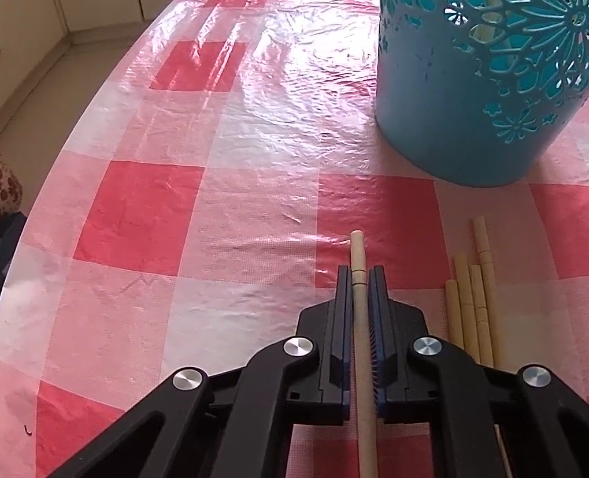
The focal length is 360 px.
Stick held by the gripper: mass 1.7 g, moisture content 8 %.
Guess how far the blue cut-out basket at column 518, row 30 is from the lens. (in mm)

roughly 80 millimeters

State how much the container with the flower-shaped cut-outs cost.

The photo doesn't show what the container cost, so I can't tell.

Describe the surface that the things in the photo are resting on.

They are resting on a shiny checked cloth in red, pink and white.

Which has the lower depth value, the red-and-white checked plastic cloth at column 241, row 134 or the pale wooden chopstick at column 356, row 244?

the pale wooden chopstick

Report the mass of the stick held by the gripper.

The stick held by the gripper has a mass of 1.7 g.

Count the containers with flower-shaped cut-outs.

Just one.

